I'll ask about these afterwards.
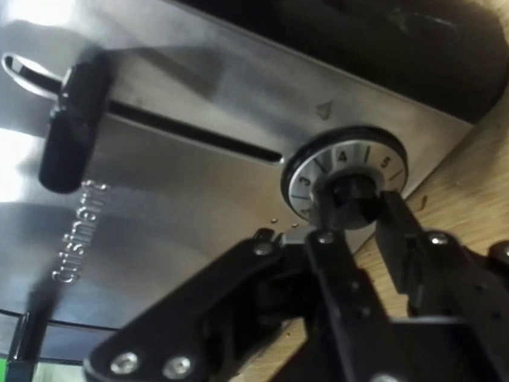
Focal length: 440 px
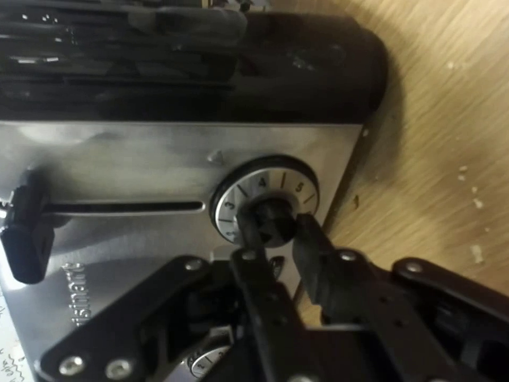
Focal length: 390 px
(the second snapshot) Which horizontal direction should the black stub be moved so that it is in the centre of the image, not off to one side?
right
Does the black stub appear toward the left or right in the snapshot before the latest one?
left
